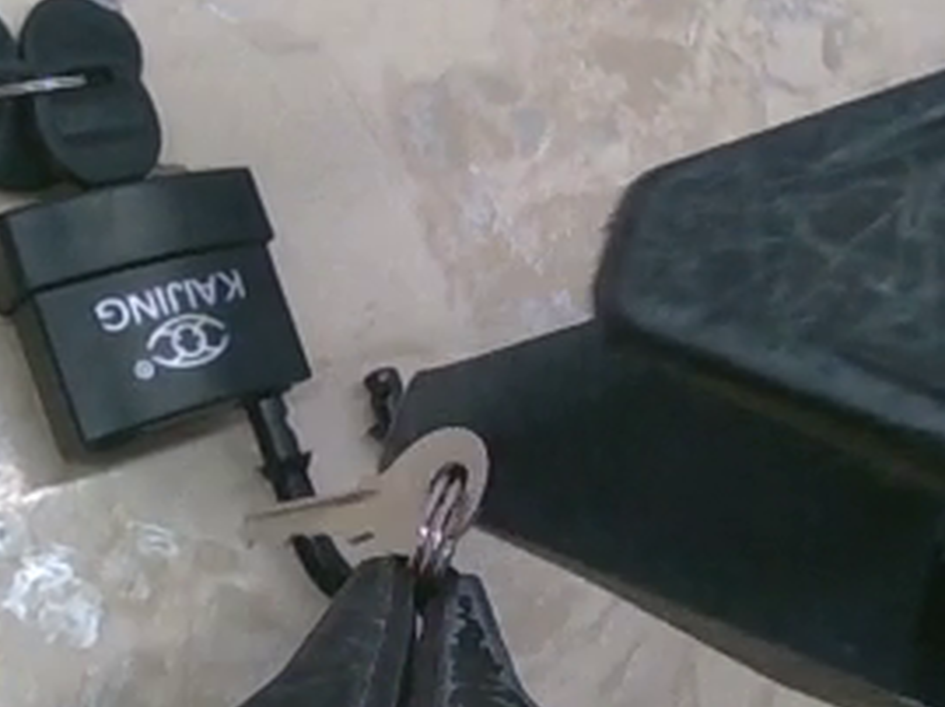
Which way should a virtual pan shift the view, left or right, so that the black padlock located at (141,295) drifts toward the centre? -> left
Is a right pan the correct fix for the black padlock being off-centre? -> no
